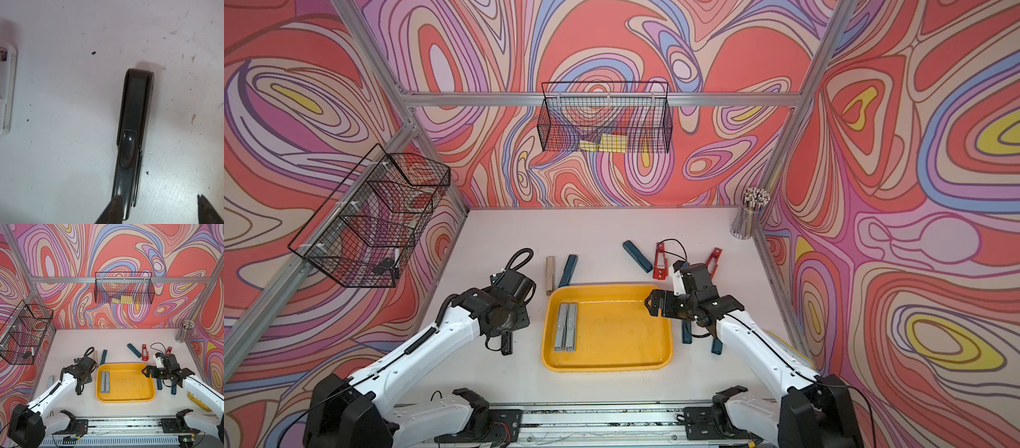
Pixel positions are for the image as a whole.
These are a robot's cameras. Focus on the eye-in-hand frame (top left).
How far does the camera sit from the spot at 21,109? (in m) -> Looks like 0.234 m.
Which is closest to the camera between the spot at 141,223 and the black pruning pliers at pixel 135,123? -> The black pruning pliers at pixel 135,123 is closer.
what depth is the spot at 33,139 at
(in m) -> Roughly 0.230 m from the viewpoint.
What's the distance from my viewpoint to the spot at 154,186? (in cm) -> I'd estimate 18.0 cm.
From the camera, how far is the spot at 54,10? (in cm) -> Maybe 21.6 cm.
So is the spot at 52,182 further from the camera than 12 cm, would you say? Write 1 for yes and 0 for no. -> 1
